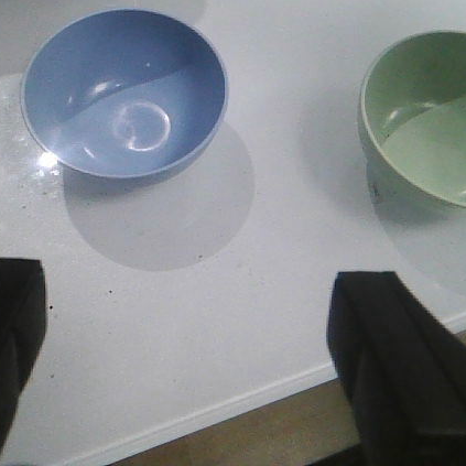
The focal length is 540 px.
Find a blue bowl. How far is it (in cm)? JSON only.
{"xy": [125, 90], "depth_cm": 41.3}
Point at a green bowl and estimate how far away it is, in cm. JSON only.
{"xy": [453, 108], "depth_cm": 40.1}
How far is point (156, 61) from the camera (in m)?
0.406
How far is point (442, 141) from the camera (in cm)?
39.6
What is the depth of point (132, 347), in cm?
33.6
